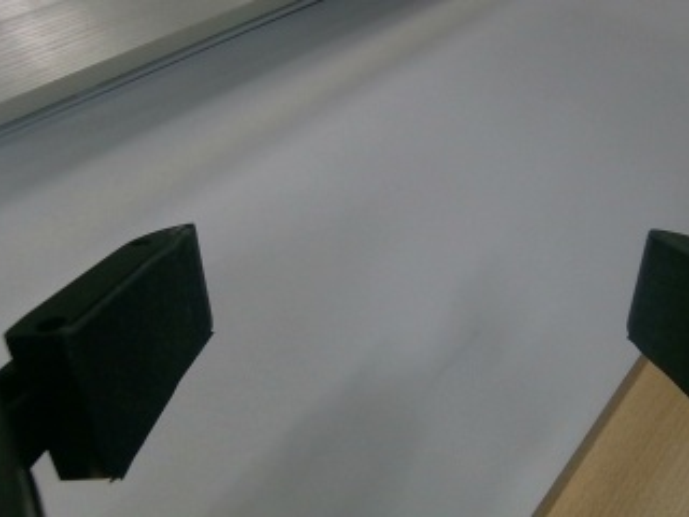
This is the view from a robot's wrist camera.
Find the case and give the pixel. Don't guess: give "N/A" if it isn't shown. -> N/A
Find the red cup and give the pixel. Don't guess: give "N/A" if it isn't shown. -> N/A
